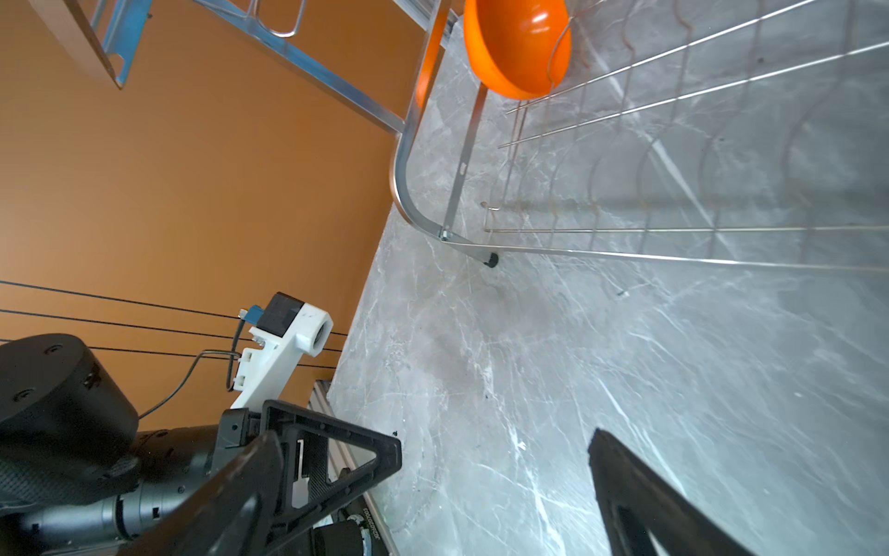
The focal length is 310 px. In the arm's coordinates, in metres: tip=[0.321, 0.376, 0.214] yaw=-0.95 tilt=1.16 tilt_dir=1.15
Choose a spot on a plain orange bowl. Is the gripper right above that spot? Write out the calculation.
Plain orange bowl: at (516, 43)
Spot straight below the gripper: (653, 435)
Gap right in the picture ≈ -0.001 m
Gap up in the picture ≈ 0.311 m
Picture right, in the arm's axes = (cos(yaw), sin(yaw)) = (cos(-0.95), sin(-0.95)) = (0.582, -0.813)
Picture up, in the arm's axes = (-sin(yaw), cos(yaw)) = (0.813, 0.582)
Move = gap right * picture right + gap up * picture up = -0.001 * (0.582, -0.813) + 0.311 * (0.813, 0.582) = (0.252, 0.182) m
Goal = tip + move = (0.321, 0.376) + (0.252, 0.182) = (0.573, 0.558) m
Length of the move = sqrt(0.252^2 + 0.182^2) = 0.311 m
Lined up (within 0.02 m)? 0.311 >= 0.02, so no
